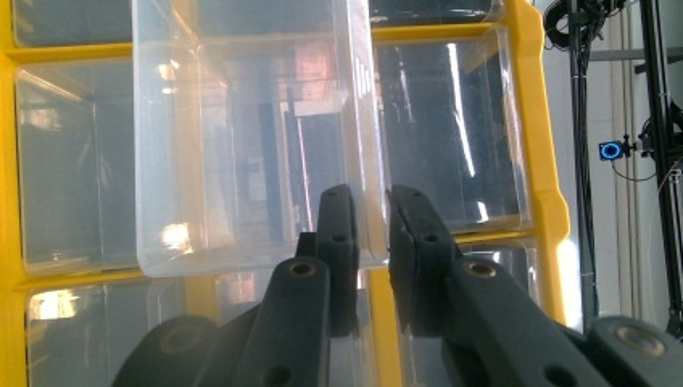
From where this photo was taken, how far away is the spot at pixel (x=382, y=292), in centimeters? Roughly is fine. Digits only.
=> 19
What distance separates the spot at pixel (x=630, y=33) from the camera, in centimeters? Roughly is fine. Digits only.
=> 173
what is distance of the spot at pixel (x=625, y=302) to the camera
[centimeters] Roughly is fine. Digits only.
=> 176
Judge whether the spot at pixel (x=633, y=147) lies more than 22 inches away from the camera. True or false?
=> True.
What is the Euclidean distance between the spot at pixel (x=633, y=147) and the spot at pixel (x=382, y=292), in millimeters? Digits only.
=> 1552
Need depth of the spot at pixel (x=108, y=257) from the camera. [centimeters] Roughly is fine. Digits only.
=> 18
